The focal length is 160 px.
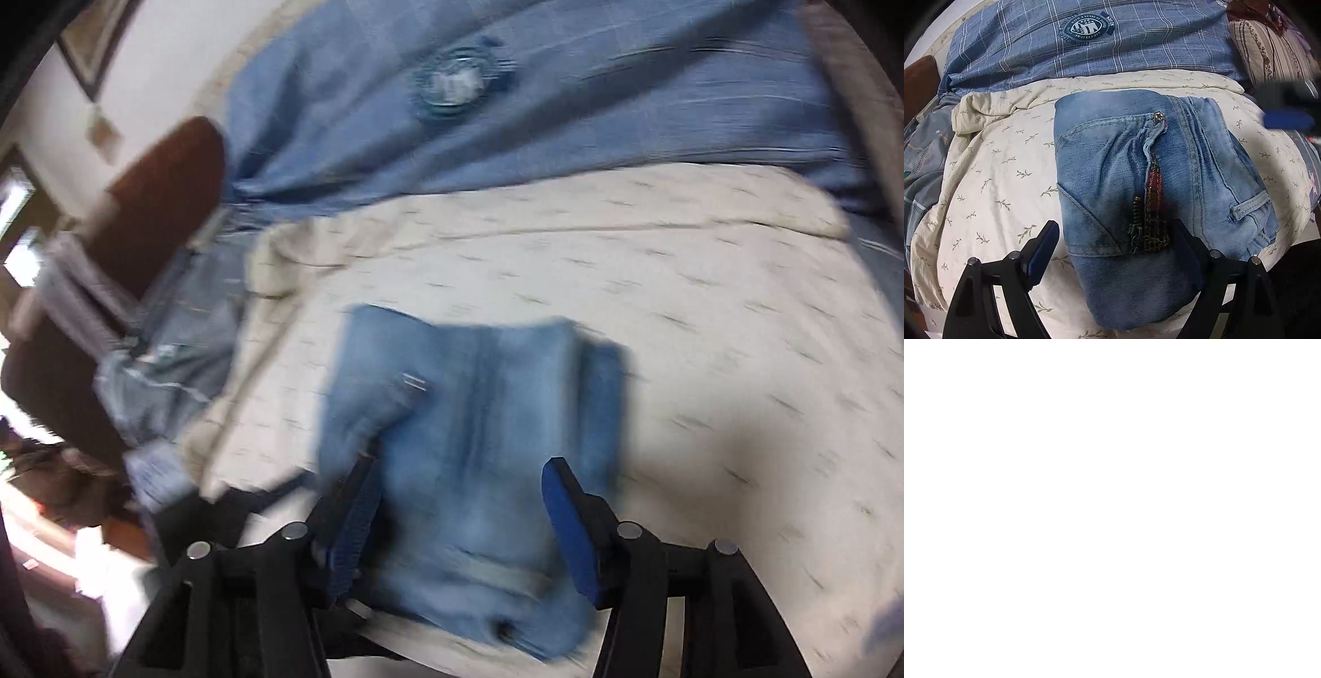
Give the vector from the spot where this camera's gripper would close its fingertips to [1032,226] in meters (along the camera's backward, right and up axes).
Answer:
(-0.015, -0.081, -0.015)

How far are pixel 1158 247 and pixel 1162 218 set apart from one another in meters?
0.02

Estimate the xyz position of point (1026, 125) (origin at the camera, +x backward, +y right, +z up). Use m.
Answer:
(-0.263, -0.163, 0.102)

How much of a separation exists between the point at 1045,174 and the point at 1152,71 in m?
0.38

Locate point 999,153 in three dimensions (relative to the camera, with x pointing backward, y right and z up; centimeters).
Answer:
(-21.9, -18.9, 4.3)

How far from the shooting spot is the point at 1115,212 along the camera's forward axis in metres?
0.10

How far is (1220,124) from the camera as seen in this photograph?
0.476ft

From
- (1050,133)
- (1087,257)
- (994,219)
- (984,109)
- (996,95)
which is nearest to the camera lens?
(1087,257)

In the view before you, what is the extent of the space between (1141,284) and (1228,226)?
0.09m

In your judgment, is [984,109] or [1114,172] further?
[984,109]

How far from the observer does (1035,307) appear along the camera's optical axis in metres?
0.10

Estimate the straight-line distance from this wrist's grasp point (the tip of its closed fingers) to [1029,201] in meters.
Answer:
0.10

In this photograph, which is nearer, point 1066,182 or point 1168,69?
point 1066,182

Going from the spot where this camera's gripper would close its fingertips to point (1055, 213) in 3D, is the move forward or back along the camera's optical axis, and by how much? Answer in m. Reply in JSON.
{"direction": "forward", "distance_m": 0.022}

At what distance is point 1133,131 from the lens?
0.13 meters

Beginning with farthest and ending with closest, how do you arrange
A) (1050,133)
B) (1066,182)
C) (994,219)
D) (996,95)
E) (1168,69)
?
(1168,69)
(996,95)
(1050,133)
(994,219)
(1066,182)

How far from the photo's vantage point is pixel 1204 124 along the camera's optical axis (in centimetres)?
14.3

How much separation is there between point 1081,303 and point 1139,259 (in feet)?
0.23

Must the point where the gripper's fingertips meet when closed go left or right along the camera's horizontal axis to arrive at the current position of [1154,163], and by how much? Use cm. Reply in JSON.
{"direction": "right", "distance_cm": 3.2}

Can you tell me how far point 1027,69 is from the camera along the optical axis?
0.32 metres

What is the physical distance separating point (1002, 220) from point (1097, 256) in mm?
127

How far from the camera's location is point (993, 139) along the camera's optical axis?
0.25 metres

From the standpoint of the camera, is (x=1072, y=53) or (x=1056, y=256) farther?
(x=1072, y=53)

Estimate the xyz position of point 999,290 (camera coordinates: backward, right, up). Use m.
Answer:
(-0.105, -0.118, -0.117)

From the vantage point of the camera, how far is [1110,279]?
0.299ft

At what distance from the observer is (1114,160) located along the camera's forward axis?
115mm

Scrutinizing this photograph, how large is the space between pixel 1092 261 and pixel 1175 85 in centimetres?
37.8
